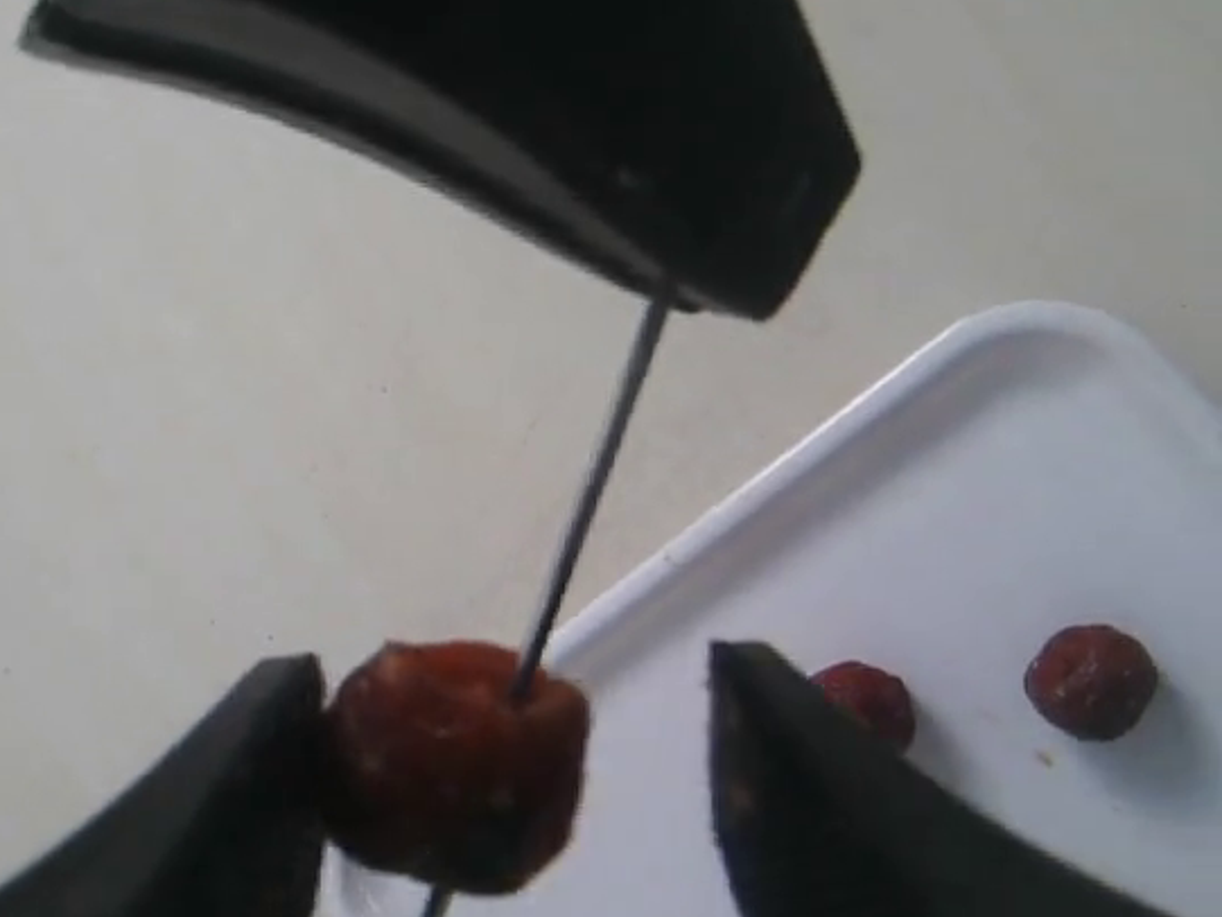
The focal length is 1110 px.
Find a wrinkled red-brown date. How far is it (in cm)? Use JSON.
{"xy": [450, 791], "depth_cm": 10.8}
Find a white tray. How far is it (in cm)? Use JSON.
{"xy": [1019, 486], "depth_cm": 26.3}
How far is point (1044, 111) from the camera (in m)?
0.26
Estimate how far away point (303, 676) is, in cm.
11.1
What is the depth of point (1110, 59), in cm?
25.7
